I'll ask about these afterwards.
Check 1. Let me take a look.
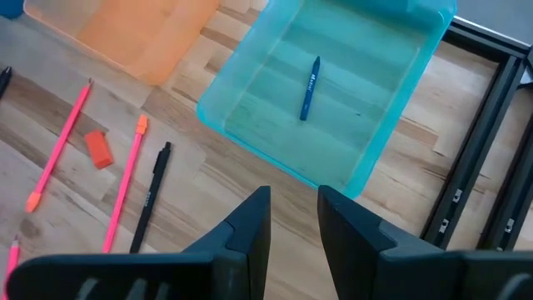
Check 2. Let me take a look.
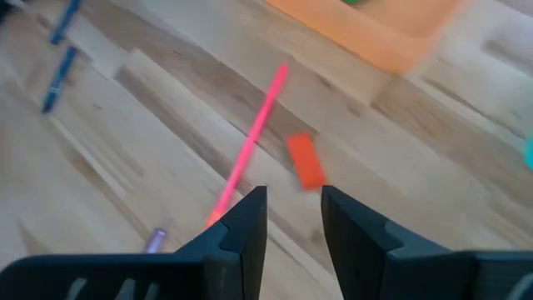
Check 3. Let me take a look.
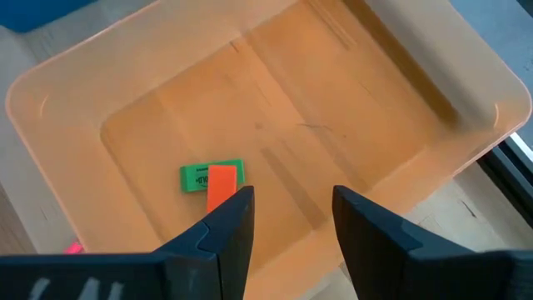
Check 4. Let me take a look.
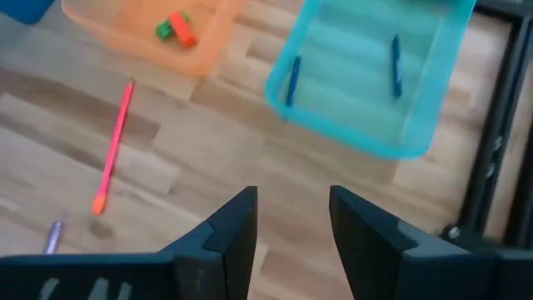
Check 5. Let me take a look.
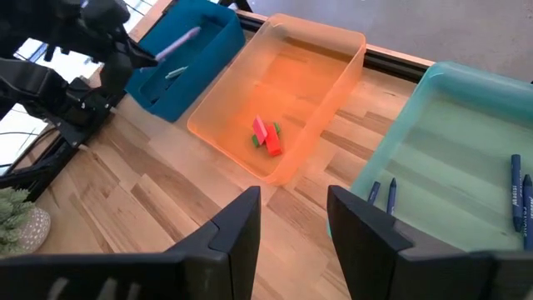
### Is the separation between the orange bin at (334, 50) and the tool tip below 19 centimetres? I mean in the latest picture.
No

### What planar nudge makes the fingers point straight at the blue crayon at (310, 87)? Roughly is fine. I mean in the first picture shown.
Right by 4 centimetres; up by 1 centimetre

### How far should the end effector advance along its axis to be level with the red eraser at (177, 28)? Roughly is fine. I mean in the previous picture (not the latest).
31 centimetres

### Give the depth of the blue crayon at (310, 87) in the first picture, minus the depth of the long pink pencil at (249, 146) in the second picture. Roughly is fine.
9 centimetres

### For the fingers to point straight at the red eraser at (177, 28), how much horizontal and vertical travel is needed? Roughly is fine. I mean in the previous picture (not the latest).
Left by 14 centimetres; up by 8 centimetres

